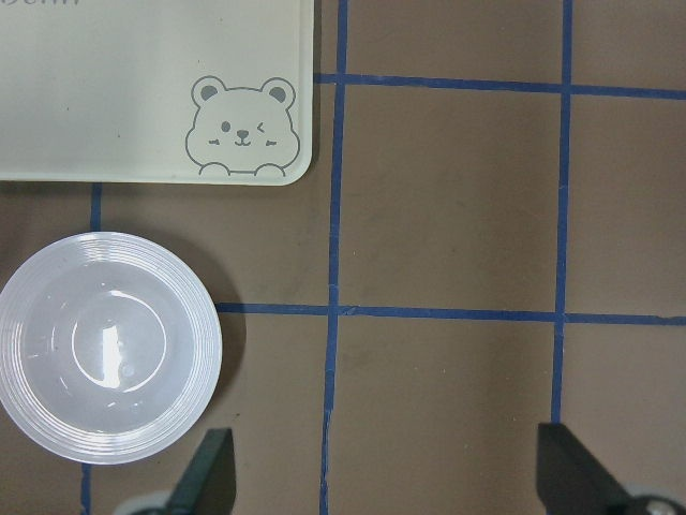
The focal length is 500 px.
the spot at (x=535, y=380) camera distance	52.5 centimeters
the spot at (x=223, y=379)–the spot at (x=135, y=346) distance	9.5 centimeters
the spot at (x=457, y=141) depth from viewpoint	51.9 centimeters
